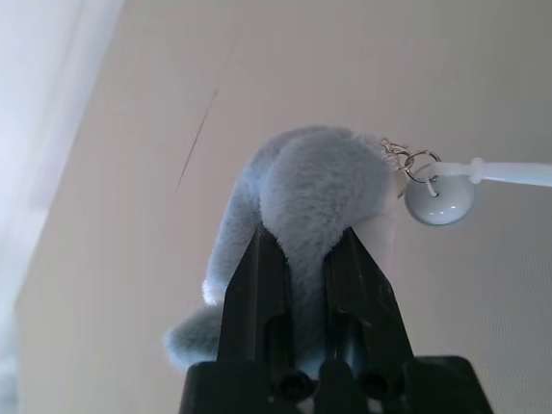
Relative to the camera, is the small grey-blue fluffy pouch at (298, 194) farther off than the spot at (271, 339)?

Yes

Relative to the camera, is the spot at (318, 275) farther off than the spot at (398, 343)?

Yes

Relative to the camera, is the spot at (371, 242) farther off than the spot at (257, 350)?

Yes

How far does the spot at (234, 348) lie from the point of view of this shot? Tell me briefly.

Approximately 8 cm.

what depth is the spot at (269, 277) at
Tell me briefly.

Around 9 cm.

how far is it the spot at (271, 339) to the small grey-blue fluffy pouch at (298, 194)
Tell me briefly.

Approximately 4 cm.

